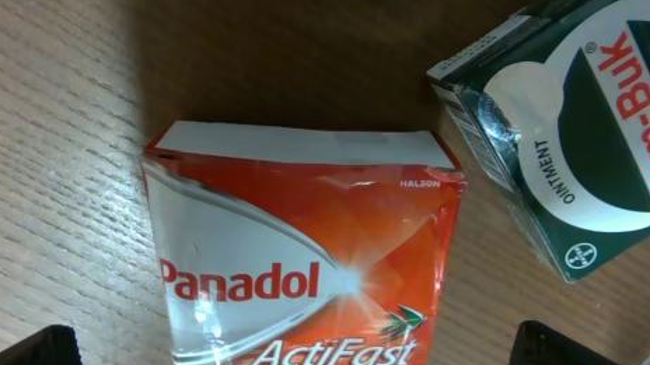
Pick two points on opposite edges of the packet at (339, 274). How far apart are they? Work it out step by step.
Physical size ~ 6.4 cm
Opposite edges: (161, 274), (443, 274)
Size in the image = 443 - 161 = 282 px
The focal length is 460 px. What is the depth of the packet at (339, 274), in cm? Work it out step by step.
Depth = focal length * physical size / size in the image = 460 * 6.4 / 282 = 10.4 cm
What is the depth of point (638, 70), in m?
0.10
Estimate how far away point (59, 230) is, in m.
0.13
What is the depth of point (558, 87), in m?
0.10
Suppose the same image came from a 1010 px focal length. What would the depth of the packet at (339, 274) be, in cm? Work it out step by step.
Depth = focal length * physical size / size in the image = 1010 * 6.4 / 282 = 22.9 cm
